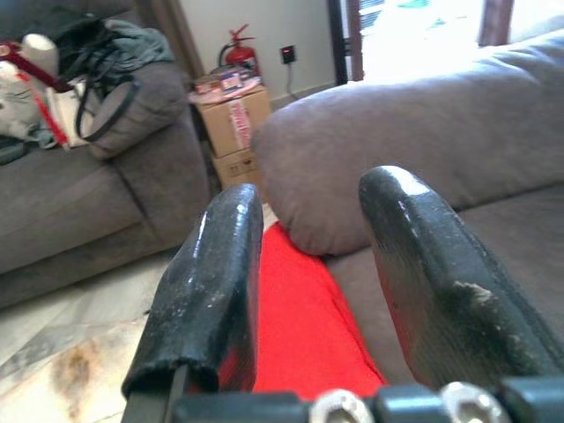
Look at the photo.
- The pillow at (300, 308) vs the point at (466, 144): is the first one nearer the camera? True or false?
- True
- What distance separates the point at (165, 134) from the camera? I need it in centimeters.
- 93.4 cm
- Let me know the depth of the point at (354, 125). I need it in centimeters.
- 48.8 cm
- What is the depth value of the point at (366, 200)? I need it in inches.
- 3.7 in
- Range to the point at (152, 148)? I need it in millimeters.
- 944 mm
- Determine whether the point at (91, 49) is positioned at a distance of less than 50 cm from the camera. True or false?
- False
